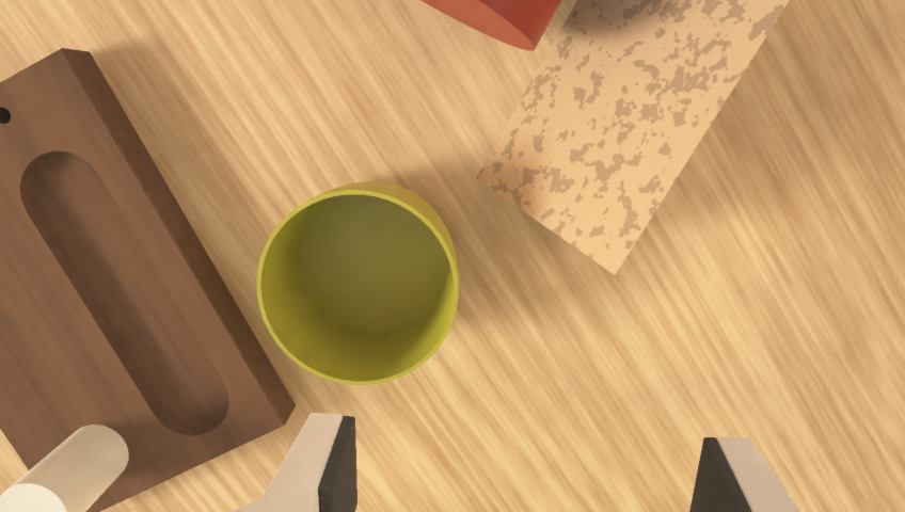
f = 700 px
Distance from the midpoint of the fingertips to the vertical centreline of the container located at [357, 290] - 4.5 cm
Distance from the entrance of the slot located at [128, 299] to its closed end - 0.7 cm
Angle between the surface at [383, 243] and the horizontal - 0 deg
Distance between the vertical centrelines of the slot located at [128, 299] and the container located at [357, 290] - 7.5 cm
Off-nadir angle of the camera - 12 deg
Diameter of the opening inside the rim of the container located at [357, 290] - 5.1 cm
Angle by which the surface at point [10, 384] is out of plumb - 90 deg
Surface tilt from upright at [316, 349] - 1 deg
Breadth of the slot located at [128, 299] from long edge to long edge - 2.6 cm
